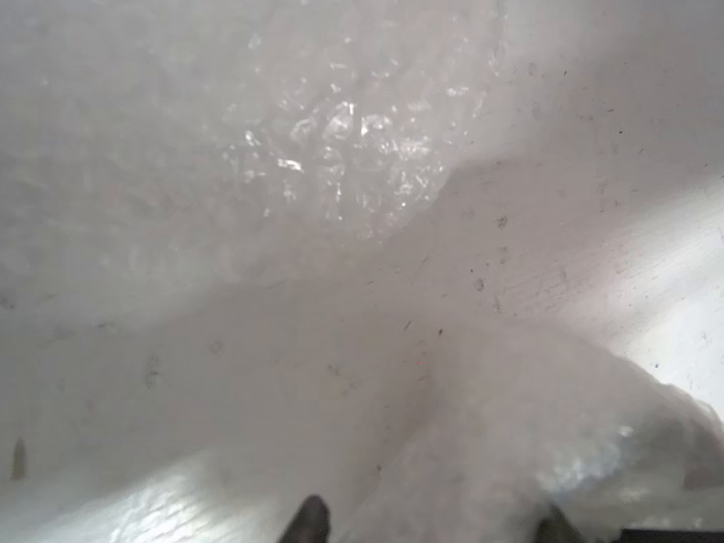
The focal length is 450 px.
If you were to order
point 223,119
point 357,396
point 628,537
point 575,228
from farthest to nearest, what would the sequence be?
1. point 575,228
2. point 357,396
3. point 223,119
4. point 628,537

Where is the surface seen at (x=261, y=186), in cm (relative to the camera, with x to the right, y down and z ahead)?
(-2.4, -2.0, 11.6)

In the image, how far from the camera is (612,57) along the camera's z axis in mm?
157

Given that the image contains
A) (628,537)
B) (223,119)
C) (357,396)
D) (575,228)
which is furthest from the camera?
(575,228)

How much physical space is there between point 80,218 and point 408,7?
0.312ft

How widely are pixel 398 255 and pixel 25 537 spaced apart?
10.3cm

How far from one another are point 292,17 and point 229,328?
0.074 meters

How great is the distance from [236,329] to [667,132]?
182 mm

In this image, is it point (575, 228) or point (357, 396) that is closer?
point (357, 396)

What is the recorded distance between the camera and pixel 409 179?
0.431 ft

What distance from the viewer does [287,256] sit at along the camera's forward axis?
121 mm

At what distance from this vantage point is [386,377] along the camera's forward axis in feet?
0.447

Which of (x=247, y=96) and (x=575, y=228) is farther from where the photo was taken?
(x=575, y=228)

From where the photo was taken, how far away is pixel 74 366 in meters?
0.107

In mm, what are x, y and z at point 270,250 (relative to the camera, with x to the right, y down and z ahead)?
(-22, -5, 119)

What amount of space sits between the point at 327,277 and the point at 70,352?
0.057 meters

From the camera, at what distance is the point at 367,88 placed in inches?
4.86

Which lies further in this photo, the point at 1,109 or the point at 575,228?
the point at 575,228

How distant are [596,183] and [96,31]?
156mm

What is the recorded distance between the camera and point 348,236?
127mm

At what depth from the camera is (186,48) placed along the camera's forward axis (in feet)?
0.349

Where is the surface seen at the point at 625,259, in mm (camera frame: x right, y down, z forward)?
(108, -5, 172)

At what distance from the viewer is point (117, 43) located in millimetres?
102
